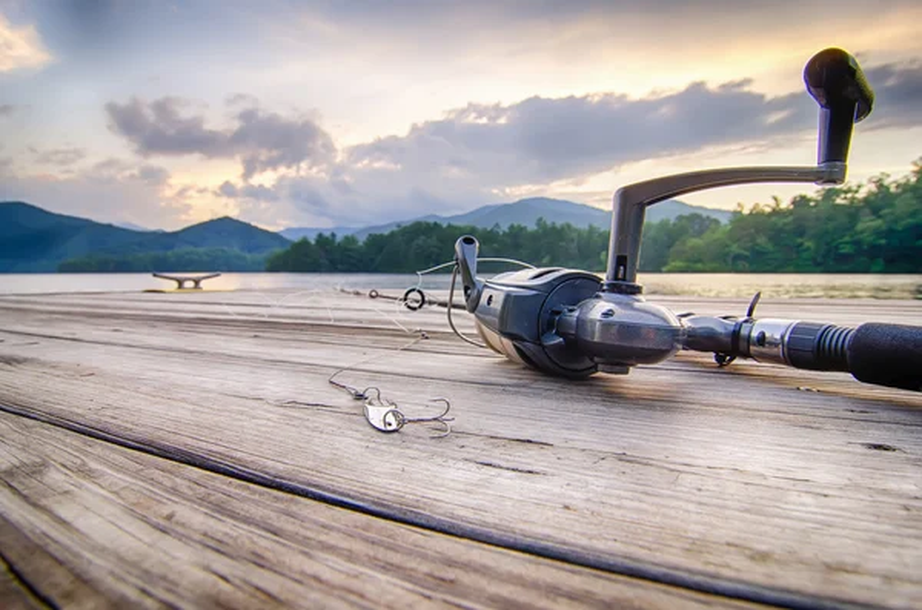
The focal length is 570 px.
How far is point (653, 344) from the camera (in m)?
0.191
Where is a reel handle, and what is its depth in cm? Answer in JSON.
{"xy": [838, 100], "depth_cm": 19.3}
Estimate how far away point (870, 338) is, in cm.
18.9
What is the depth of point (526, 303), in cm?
22.6
